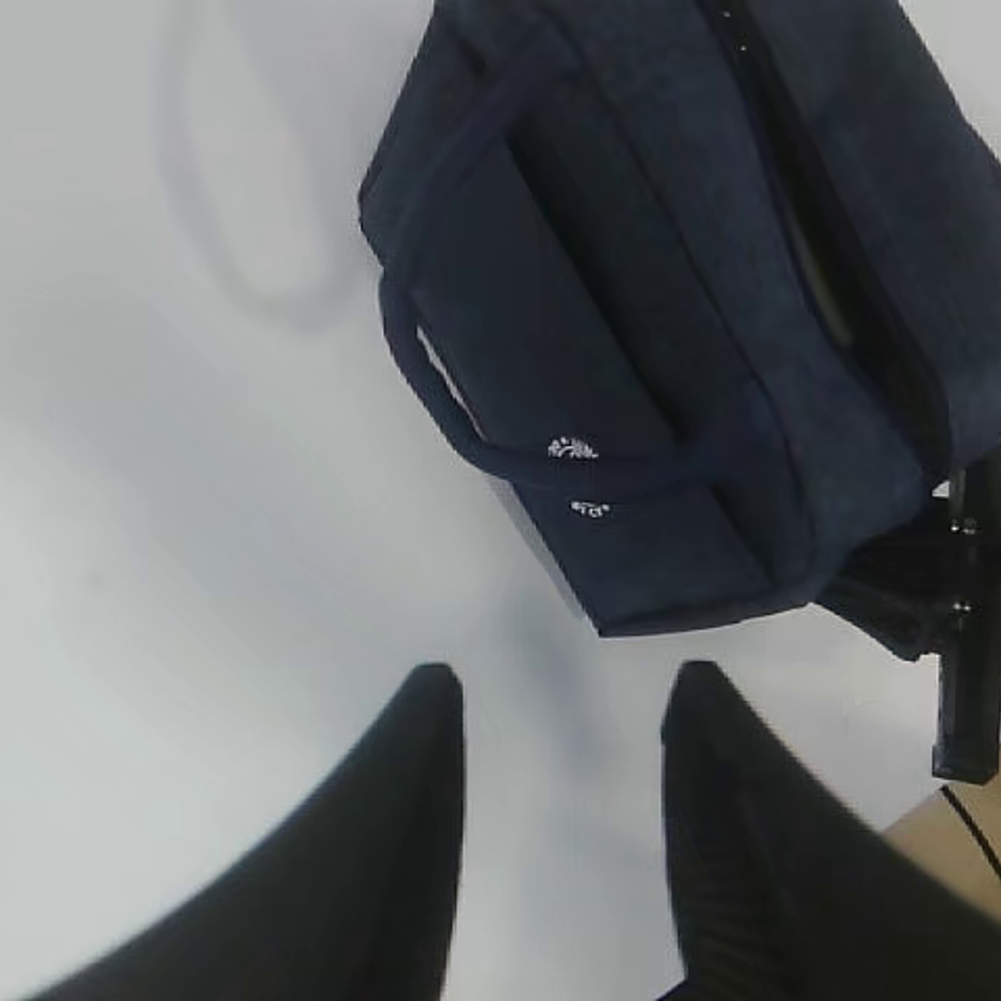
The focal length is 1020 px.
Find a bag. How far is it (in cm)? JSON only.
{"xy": [712, 259], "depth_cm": 28.6}
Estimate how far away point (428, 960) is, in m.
0.095
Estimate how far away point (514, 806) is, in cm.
43.7
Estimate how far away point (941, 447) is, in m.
0.325
